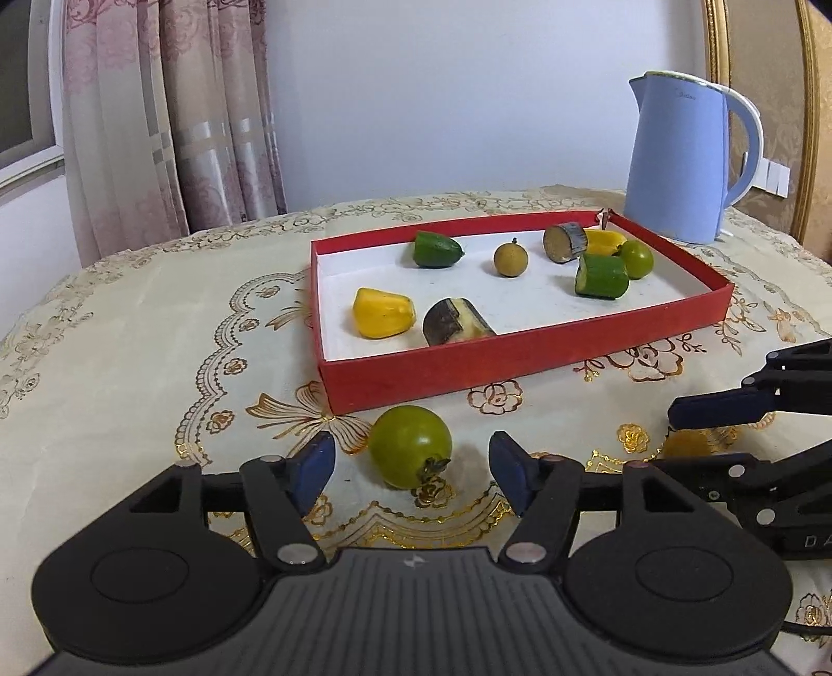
Making a two-panel strip of the green lime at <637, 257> and the green fruit at <408, 442> arranged as they are in the photo, which panel goes on the right, the green lime or the green fruit at <408, 442>?
[A] the green fruit
[B] the green lime

B

Would the green fruit at <408, 442> need a longer hook than the blue kettle to pull it in to the camera?
[A] no
[B] yes

A

To get the blue kettle sharp after focusing on the green fruit at <408, 442>, would the focus have to move farther out?
[A] no
[B] yes

B

Suppose the image is a map with north at the bottom. Is the green lime north of the green fruit at <408, 442>?
[A] yes
[B] no

B

If the camera pans steadily, which direction, right or left, keeps the blue kettle in view the longest?
[A] right
[B] left

A

Sliding the blue kettle toward the green fruit at <408, 442>? Push it right or left, as the camera sees it?
[A] left
[B] right

A

